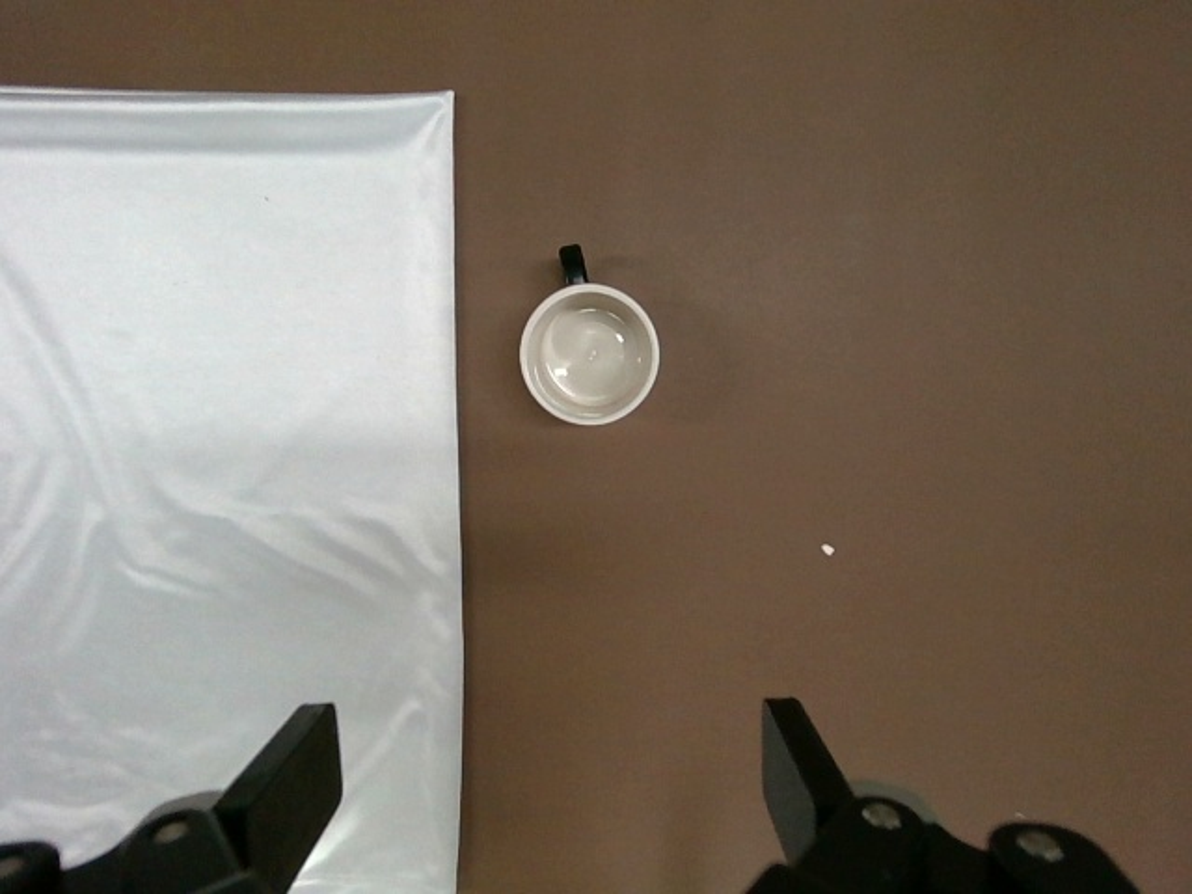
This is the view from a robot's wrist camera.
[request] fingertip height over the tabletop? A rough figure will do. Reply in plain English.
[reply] The drop is 0.43 meters.
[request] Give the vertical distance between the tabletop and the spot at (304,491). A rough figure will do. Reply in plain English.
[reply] Its height is 0.00 meters.
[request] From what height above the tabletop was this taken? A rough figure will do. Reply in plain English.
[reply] The camera is at 0.59 meters.
